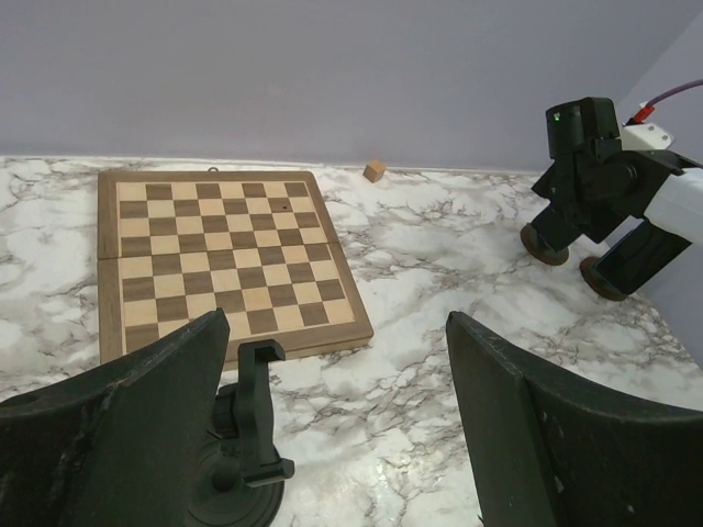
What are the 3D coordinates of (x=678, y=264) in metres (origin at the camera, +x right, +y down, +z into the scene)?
(0.569, -0.008, 0.748)

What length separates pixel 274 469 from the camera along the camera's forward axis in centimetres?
22.3

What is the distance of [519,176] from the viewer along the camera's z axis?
88.2cm

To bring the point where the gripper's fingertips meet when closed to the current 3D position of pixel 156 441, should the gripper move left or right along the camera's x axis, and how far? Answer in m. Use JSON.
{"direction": "left", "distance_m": 0.038}

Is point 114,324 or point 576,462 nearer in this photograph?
point 576,462

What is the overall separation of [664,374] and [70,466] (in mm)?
803

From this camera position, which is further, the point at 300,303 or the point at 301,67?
the point at 301,67

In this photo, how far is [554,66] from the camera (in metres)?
0.704

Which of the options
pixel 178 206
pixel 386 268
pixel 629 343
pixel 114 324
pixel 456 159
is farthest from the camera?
pixel 456 159

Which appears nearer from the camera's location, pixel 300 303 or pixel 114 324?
pixel 114 324

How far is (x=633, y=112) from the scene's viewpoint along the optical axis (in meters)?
0.804

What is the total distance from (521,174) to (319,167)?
0.443 m

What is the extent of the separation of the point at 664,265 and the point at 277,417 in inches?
24.51

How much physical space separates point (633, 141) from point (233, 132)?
1.757ft

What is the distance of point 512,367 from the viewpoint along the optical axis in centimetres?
9.3

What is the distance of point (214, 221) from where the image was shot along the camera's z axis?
55.0cm

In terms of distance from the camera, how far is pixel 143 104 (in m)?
0.556

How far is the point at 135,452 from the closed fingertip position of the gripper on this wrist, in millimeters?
75

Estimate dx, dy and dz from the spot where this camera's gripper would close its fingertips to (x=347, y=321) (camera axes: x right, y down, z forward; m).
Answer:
(-0.002, 0.044, 0.370)

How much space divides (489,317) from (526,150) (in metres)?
0.416

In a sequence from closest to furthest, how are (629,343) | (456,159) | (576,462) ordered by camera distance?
(576,462) < (629,343) < (456,159)

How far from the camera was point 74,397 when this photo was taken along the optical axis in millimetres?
76

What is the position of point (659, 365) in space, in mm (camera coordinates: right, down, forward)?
(480, 151, 669)

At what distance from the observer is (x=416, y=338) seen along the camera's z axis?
0.563 m

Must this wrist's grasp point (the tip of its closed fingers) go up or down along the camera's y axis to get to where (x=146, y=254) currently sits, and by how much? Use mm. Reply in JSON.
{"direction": "up", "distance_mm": 36}

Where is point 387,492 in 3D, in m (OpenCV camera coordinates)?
(0.033, 0.229, 0.437)

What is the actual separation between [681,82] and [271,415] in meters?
0.862
